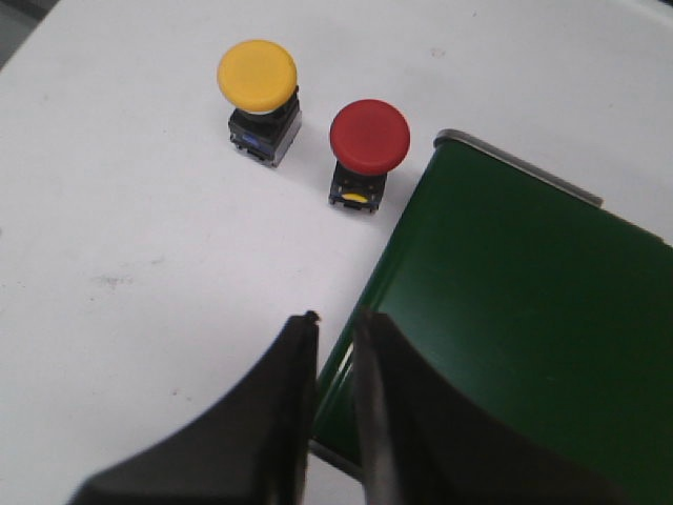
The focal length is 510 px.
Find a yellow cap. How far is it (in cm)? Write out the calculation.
Location: (258, 71)
Edge pixels: (218, 76), (296, 76)
Size in pixels = 296 − 218 = 78 px
True size ≈ 3.7 cm
Distance from the camera = focal length × true size / size in pixels = 510 × 3.7 / 78 = 24.2 cm
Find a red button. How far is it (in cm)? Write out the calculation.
Location: (370, 137)
Edge pixels: (330, 137), (409, 137)
Size in pixels = 409 − 330 = 79 px
True size ≈ 3.8 cm
Distance from the camera = focal length × true size / size in pixels = 510 × 3.8 / 79 = 24.5 cm
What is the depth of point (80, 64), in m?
0.331
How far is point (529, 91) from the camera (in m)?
0.340
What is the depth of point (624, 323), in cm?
23.2
